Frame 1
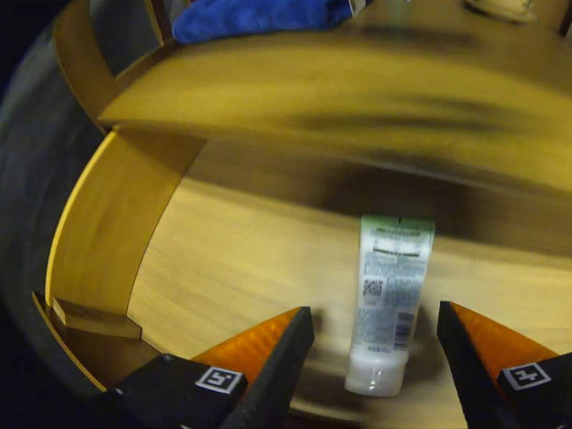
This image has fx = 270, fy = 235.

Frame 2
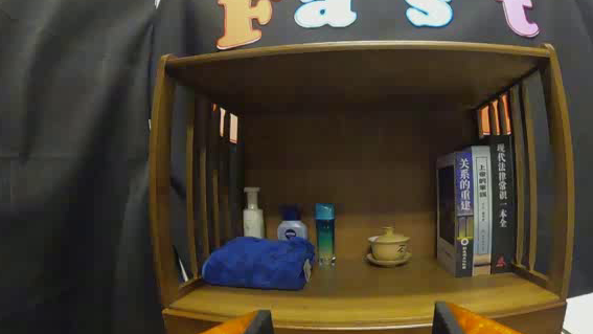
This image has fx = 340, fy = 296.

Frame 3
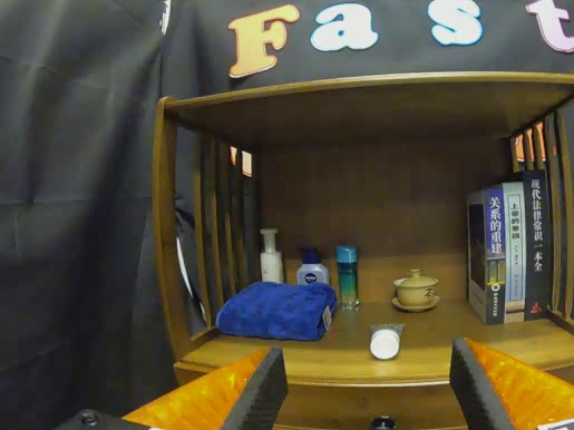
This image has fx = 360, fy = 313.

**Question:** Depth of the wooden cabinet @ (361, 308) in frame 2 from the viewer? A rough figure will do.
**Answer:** 18 inches

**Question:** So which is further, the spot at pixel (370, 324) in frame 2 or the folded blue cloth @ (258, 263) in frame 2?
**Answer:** the folded blue cloth @ (258, 263) in frame 2

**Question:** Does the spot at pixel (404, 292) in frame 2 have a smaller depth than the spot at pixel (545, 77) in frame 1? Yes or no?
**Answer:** no

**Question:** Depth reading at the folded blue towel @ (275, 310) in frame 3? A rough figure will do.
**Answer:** 23 inches

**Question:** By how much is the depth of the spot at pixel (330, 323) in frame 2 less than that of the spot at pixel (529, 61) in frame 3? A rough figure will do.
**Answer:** 16 inches

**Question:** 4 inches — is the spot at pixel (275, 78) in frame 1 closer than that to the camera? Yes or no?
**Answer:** no

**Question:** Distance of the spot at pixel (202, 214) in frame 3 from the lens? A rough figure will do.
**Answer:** 25 inches

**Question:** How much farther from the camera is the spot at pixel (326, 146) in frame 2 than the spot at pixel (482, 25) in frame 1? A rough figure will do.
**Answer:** 26 inches

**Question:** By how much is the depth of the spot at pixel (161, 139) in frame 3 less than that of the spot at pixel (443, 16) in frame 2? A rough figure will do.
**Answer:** 18 inches

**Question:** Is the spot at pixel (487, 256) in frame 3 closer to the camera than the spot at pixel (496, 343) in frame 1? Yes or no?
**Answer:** no

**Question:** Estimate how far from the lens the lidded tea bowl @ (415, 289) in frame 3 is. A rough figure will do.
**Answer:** 26 inches

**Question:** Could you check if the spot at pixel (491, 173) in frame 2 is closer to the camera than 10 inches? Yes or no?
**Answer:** no

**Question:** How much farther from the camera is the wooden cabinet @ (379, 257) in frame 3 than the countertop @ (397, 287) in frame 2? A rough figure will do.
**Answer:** 10 inches

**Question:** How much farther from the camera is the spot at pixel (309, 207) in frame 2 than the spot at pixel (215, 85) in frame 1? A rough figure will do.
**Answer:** 26 inches

